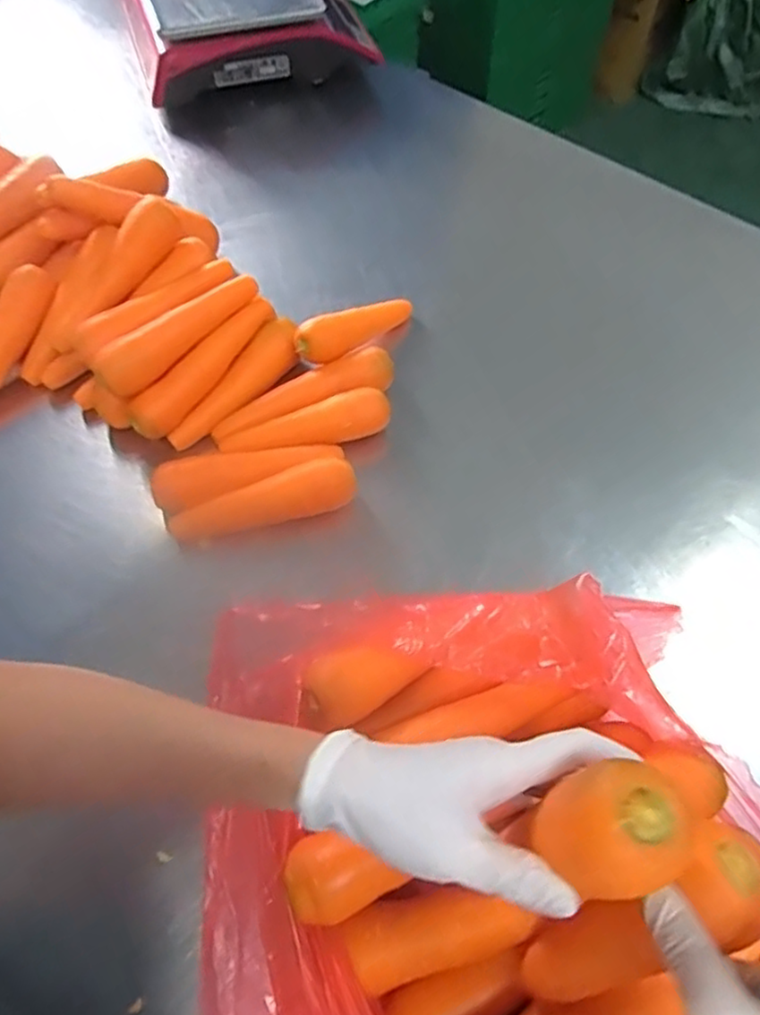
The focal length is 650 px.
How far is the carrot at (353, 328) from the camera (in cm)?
66.6
